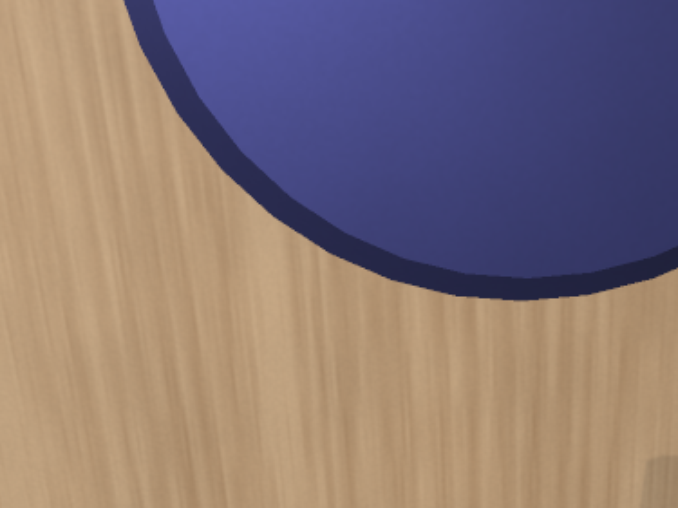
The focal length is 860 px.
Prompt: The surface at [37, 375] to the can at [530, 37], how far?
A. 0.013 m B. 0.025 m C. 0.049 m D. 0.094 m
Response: D. 0.094 m

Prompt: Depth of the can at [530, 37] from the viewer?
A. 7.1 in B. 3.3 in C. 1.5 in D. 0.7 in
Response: B. 3.3 in

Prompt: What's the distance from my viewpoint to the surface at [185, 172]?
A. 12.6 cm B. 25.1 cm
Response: A. 12.6 cm

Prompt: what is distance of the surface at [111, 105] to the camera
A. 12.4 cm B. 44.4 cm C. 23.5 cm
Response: A. 12.4 cm

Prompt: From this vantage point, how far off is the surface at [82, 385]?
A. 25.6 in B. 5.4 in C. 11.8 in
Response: B. 5.4 in

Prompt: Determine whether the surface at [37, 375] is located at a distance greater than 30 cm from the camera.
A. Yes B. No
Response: B. No

